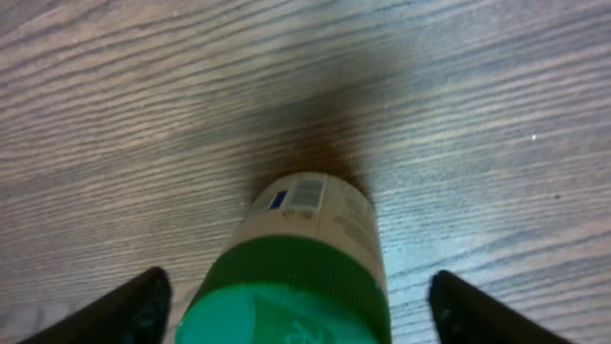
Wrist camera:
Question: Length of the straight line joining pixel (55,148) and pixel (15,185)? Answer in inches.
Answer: About 1.7 inches.

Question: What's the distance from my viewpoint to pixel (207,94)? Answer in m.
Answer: About 0.153 meters.

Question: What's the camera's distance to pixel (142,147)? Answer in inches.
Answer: About 6.6 inches.

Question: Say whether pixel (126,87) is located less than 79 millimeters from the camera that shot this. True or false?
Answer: False.

